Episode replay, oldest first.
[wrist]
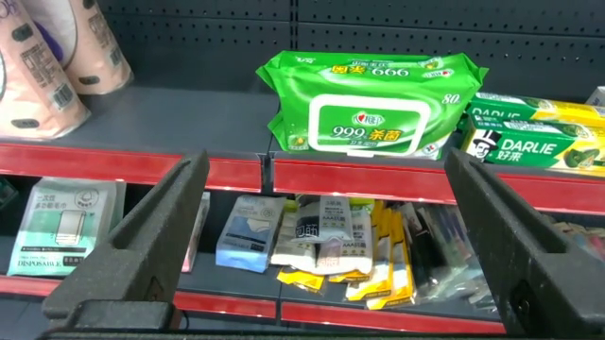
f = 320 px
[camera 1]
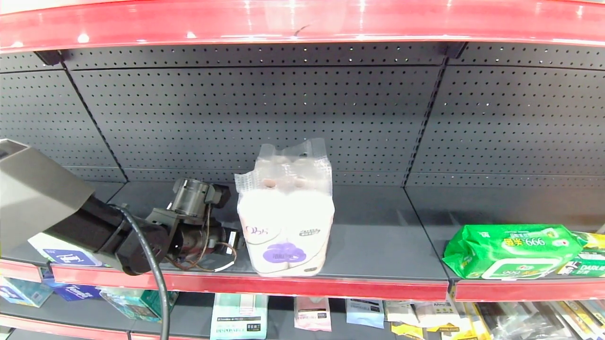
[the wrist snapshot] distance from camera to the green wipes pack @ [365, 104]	302 mm
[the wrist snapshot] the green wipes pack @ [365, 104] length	178 mm
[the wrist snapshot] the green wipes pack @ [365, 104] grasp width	107 mm
